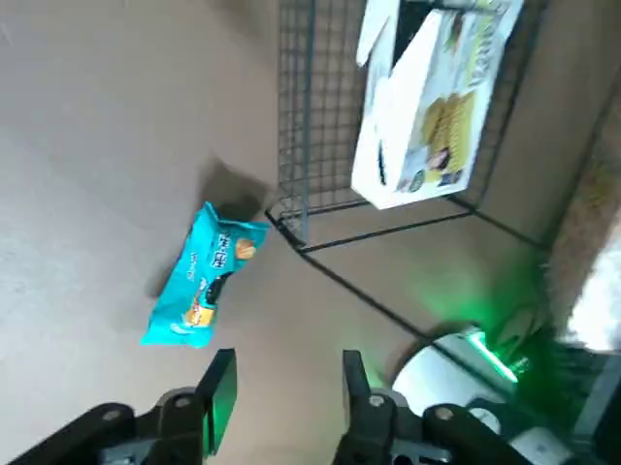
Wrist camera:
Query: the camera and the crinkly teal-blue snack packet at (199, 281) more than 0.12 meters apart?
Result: Yep
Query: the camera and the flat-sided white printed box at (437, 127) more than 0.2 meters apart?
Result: Yep
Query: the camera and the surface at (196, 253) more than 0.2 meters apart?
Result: Yep
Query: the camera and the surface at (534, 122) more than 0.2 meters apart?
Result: Yep
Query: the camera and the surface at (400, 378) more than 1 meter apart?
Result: Nope
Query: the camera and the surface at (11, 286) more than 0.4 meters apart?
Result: Nope
